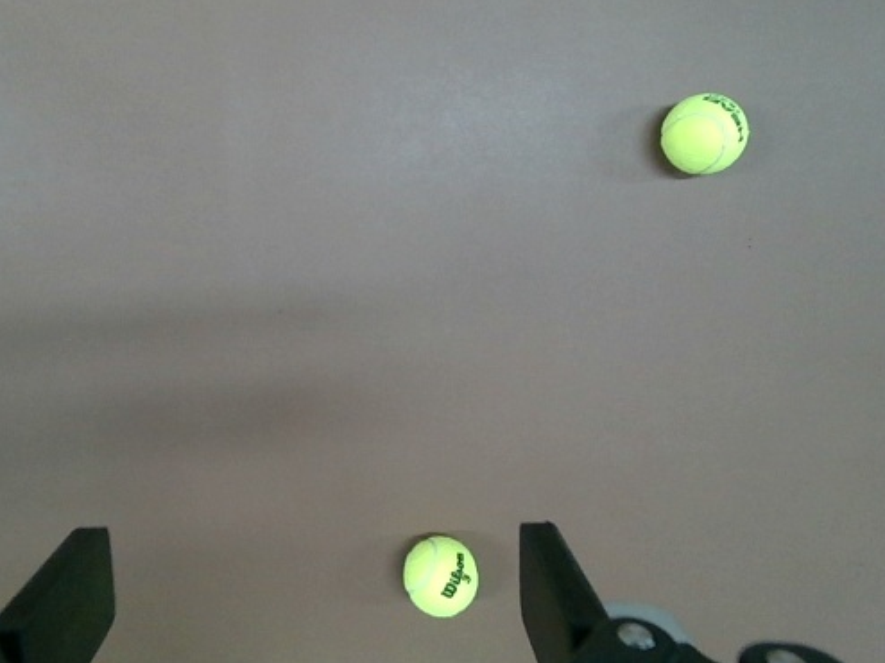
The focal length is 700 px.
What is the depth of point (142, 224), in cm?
63.1
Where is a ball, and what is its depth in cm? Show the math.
Position in the image: (439, 574)
Edges: (403, 576), (477, 576)
Size in the image = 477 − 403 = 74 px
Real size ≈ 6.5 cm
Distance from the camera = focal length × real size / size in the image = 700 × 6.5 / 74 = 61.5 cm
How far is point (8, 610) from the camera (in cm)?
12.0
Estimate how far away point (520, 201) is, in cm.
62.2
